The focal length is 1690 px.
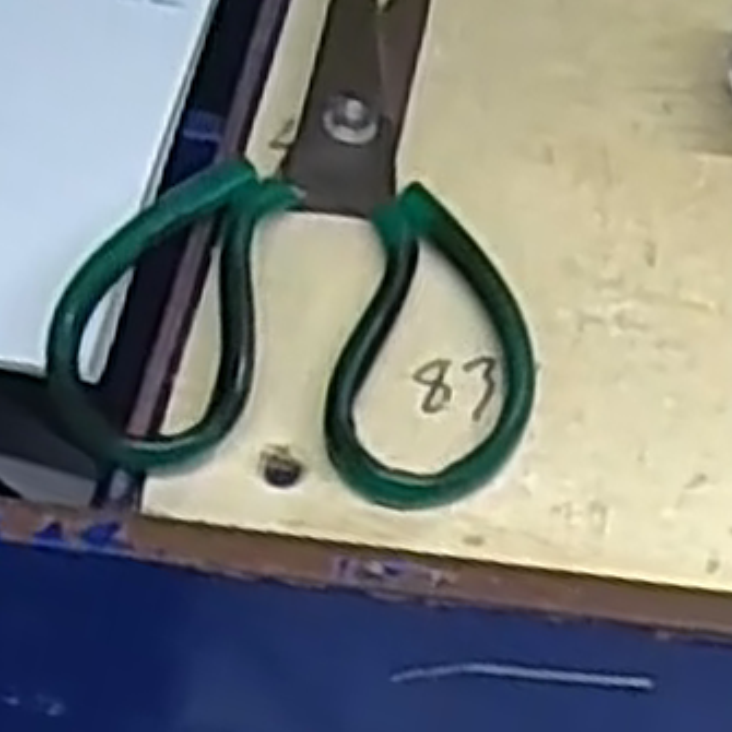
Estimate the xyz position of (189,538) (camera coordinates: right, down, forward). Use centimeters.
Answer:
(-4.0, 3.9, 38.4)

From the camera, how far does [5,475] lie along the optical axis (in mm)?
563

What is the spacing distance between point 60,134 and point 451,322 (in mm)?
135

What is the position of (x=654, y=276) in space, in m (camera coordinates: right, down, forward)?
(0.076, -0.024, 0.444)

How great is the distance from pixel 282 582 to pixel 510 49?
0.646 feet

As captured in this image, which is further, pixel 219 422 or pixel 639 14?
pixel 639 14

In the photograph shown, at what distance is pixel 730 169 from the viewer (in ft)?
1.54

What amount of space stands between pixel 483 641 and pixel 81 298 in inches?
5.02

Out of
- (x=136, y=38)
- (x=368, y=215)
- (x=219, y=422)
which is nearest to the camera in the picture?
(x=219, y=422)

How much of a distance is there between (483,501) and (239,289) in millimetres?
81

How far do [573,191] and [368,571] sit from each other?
0.464ft

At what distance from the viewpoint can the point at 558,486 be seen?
15.68 inches

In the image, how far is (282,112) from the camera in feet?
1.55

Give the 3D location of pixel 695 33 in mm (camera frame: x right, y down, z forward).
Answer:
(98, -99, 505)

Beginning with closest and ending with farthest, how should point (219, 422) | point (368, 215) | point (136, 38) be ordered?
1. point (219, 422)
2. point (368, 215)
3. point (136, 38)

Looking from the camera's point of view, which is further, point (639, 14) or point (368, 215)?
point (639, 14)

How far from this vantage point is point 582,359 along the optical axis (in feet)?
1.40

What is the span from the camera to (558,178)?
466 millimetres

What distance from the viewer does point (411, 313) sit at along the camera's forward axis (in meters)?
0.43

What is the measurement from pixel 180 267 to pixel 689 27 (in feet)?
0.57

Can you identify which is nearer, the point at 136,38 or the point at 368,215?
the point at 368,215

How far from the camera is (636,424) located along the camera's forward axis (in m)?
0.41

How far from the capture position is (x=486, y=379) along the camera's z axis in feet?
1.38
